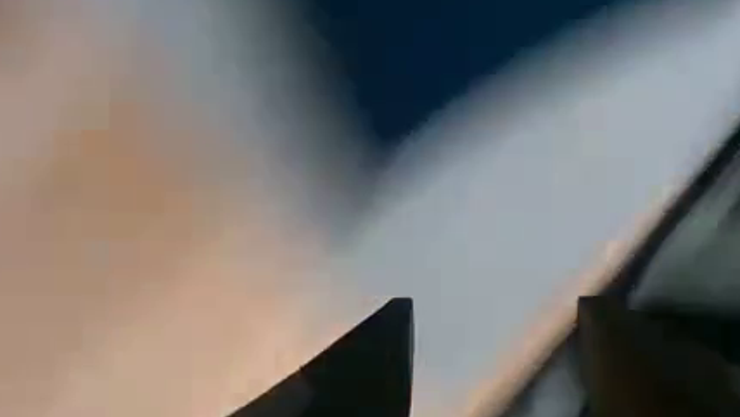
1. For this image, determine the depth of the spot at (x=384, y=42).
around 182 mm
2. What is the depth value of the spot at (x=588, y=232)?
around 255 mm
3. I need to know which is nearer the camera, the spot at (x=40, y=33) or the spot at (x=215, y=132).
the spot at (x=40, y=33)
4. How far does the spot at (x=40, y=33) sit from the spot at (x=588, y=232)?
around 219 mm
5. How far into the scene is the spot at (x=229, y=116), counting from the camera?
around 161 mm
